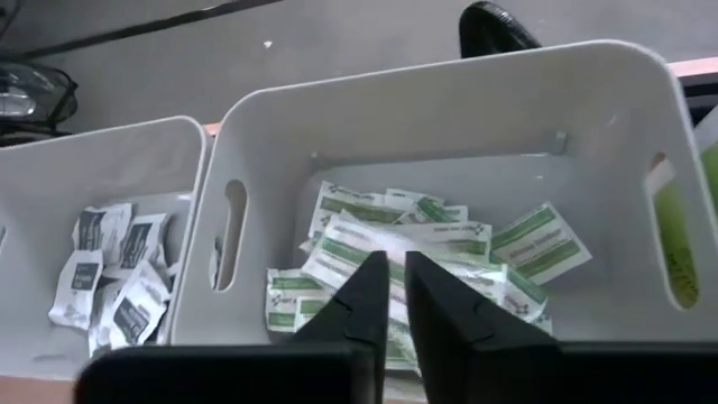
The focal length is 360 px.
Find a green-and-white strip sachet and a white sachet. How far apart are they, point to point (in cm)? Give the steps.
Green-and-white strip sachet: pixel (536, 245), depth ≈ 18.3 cm
White sachet: pixel (71, 312), depth ≈ 27.1 cm
Gap across the image ≈ 31.5 cm
Depth gap = 27.1 - 18.3 = 8.8 cm
Straight-line distance = √(gap across the image² + depth gap²) = √(31.5² + 8.8²) = 32.7 cm
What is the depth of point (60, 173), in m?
0.261
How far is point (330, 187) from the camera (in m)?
0.204
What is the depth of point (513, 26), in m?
0.186
